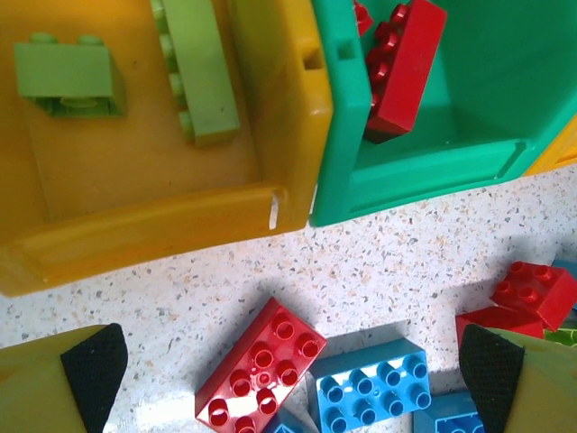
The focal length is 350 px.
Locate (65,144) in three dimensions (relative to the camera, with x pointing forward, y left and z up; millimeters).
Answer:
(157, 101, 32)

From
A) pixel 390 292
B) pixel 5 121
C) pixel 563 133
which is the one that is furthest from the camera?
pixel 390 292

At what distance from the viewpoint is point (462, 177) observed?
0.558 ft

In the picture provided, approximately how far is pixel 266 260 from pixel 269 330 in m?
0.036

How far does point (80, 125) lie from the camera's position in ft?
0.520

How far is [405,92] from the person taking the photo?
16.3cm

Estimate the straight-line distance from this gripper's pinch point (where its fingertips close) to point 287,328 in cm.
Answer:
7.6

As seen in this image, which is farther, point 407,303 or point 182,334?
point 407,303

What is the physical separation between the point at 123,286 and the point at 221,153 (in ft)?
0.259

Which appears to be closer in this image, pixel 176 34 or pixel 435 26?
pixel 176 34

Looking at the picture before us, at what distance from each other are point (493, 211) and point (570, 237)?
2.67 inches

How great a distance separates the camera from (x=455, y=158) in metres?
0.159

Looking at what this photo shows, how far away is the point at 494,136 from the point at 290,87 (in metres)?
0.128

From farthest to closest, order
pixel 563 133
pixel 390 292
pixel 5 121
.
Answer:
pixel 390 292 → pixel 563 133 → pixel 5 121

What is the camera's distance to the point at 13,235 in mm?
120

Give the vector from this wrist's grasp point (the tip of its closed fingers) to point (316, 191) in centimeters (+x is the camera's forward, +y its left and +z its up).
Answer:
(4.8, -1.0, 4.4)

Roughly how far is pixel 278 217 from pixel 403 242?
0.094 meters

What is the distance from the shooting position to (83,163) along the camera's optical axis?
0.159 meters

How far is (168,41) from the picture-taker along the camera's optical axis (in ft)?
0.460

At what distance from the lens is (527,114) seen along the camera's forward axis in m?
0.164

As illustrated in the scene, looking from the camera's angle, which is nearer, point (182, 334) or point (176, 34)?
point (176, 34)

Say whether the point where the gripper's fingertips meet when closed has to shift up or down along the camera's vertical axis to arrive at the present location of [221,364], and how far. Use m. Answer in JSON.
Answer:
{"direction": "down", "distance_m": 0.041}

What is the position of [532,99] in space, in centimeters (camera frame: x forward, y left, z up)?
(16.0, -11.3, 5.4)

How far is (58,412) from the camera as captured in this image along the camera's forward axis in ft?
0.226

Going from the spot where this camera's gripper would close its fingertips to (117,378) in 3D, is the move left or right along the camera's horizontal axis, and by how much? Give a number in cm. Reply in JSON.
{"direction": "left", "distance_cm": 4.6}

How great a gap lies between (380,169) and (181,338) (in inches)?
4.90

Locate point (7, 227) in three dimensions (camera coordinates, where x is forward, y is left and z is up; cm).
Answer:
(11.8, 9.6, -0.4)
